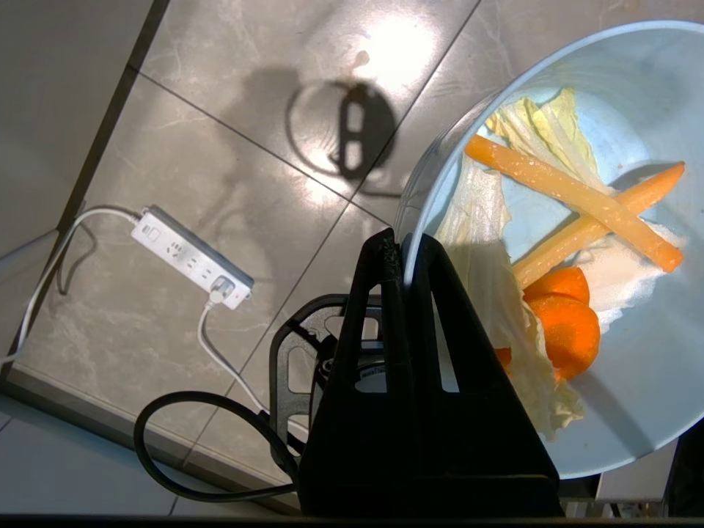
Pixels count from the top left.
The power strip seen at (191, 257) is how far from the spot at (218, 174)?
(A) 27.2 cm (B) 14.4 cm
B
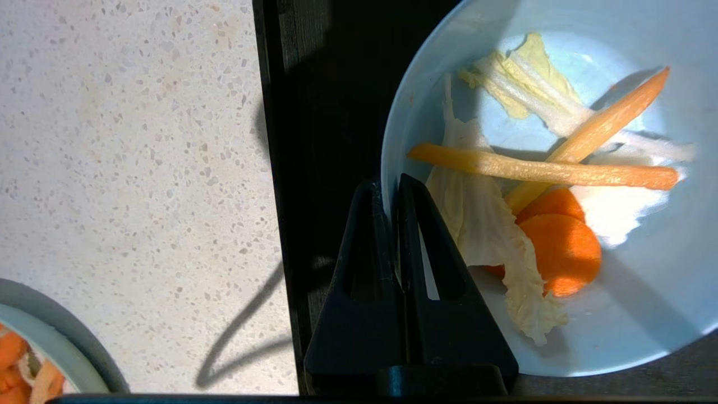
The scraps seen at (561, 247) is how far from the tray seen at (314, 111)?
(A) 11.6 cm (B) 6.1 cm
A
